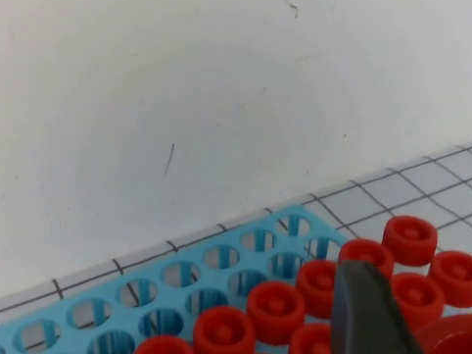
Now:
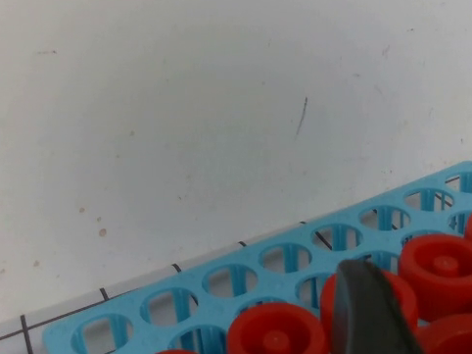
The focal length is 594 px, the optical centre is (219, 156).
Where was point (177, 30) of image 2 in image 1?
[59, 95]
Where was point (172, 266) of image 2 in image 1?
[53, 282]
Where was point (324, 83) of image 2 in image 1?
[189, 133]
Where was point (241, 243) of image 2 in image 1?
[114, 262]
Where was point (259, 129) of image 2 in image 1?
[132, 170]
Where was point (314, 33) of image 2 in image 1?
[180, 94]
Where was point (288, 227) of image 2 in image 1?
[156, 246]
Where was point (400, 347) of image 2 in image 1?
on the gripper
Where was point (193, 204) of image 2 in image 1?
[72, 231]
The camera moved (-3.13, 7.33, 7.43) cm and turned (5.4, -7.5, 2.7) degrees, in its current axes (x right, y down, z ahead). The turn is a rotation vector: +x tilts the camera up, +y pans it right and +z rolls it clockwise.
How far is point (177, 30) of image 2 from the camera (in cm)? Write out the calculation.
Same point in image 1: (59, 95)
Lens distortion: small
With the camera's turn undone = (59, 95) rotated by (-5.4, 7.5, -2.7) degrees = (139, 158)
Disparity in y = 158 - 30 = 128 px
Pixels from centre = 158 - 156 = 2 px
Depth = (focal length × move down - pixels from centre × move ahead) / disparity = (594 × 7.33 - 2 × 7.43) / 128 = (4354.02 - 14.86) / 128 = 4339.16 / 128 = 33.9 cm
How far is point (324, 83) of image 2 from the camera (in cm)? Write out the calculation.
Same point in image 1: (189, 133)
Lens distortion: small
With the camera's turn undone = (189, 133) rotated by (-5.4, 7.5, -2.7) degrees = (267, 189)
Disparity in y = 189 - 83 = 106 px
Pixels from centre = 189 - 156 = 33 px
Depth = (focal length × move down - pixels from centre × move ahead) / disparity = (594 × 7.33 - 33 × 7.43) / 106 = (4354.02 - 245.19) / 106 = 4108.83 / 106 = 38.8 cm
